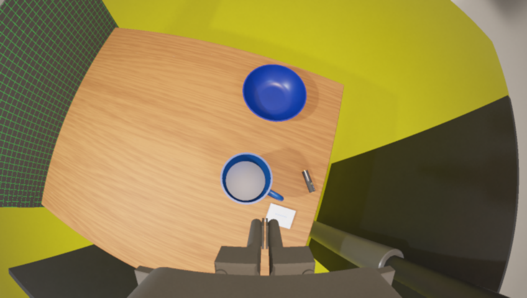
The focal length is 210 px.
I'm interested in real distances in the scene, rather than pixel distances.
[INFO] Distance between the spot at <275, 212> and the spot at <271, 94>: 26.7 centimeters
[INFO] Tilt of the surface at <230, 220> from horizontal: 0°
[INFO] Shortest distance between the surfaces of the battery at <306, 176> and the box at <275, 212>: 5.0 centimeters
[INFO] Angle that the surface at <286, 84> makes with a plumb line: 48°
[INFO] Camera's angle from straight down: 13°
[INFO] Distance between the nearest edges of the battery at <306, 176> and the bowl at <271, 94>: 11.4 centimeters
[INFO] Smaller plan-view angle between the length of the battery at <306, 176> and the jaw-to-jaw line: 69°
